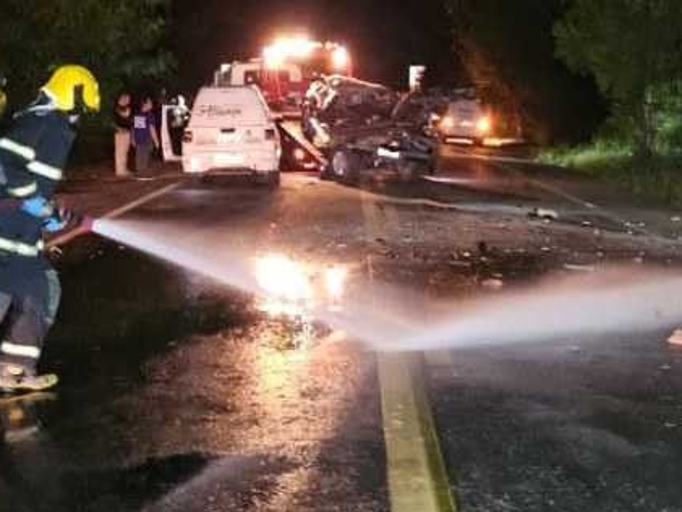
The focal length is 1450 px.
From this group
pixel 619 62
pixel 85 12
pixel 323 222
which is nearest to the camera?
pixel 323 222

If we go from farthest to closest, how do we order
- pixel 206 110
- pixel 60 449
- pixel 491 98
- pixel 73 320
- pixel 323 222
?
pixel 491 98, pixel 206 110, pixel 323 222, pixel 73 320, pixel 60 449

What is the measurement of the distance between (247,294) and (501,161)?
25190 mm

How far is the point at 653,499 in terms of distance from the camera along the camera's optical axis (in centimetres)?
599

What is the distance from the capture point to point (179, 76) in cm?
5426

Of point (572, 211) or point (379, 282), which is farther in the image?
point (572, 211)

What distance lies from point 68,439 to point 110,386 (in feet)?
4.02

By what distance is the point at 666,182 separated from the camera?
1038 inches

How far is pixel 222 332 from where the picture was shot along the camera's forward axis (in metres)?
9.81

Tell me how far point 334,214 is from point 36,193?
11283 mm

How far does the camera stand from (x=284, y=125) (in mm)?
31472

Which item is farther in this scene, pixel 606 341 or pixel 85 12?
pixel 85 12

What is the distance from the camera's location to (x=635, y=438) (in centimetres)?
704

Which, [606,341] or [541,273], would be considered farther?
[541,273]

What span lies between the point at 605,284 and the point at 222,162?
466 inches

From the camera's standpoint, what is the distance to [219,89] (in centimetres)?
2412

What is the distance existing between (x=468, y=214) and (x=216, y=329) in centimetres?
966

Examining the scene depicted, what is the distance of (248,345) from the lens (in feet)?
30.6

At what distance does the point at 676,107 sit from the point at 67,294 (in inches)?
851

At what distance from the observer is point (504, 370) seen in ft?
28.4

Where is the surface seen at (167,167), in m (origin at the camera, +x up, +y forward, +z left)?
(1.90, 31.05, 3.73)

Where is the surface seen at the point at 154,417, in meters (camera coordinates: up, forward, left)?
(-0.82, 7.32, 0.95)

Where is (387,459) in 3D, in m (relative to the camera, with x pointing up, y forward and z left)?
(-0.91, 6.53, -0.21)
